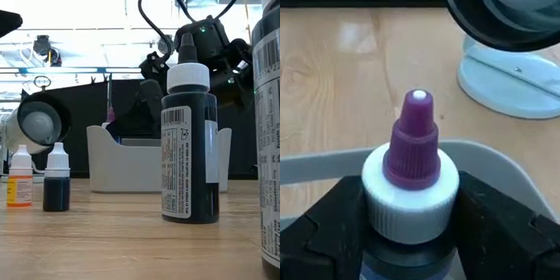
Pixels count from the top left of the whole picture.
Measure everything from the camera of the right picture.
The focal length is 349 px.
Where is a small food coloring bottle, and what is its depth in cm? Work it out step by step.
Position in the image: (412, 172)
Edge pixels: (367, 202), (452, 205)
Size in the image = √((452 − 367)² + (205 − 202)²) = 85 px
True size ≈ 2.2 cm
Distance = focal length × true size ÷ size in the image = 349 × 2.2 ÷ 85 = 9.0 cm
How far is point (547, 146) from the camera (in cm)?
25.7
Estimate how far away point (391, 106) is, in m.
0.285
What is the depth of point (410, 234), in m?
0.092
